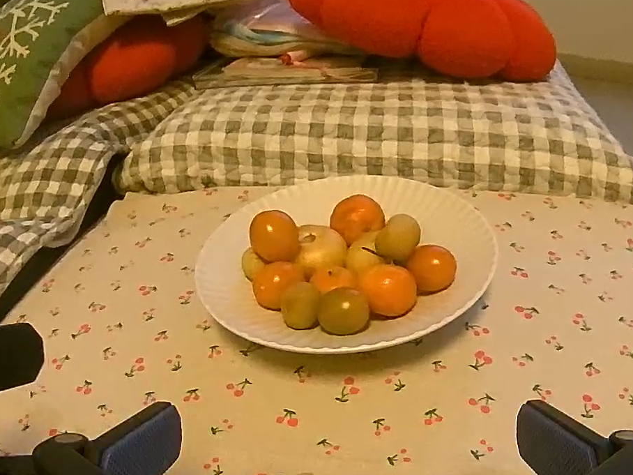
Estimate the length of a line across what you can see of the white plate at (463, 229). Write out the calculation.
Actual size ~ 20.8 cm
Edges: (194, 281), (498, 249)
Size in the image = sqrt((498 - 194)**2 + (281 - 249)**2) = 306 px
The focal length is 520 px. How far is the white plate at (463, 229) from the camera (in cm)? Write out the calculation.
Distance = focal length * actual size / size in the image = 520 * 20.8 / 306 = 35.3 cm
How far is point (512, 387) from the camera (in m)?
0.31
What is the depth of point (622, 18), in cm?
186.4
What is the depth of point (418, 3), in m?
0.53
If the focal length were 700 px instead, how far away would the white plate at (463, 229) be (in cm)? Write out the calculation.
Distance = focal length * actual size / size in the image = 700 * 20.8 / 306 = 47.6 cm
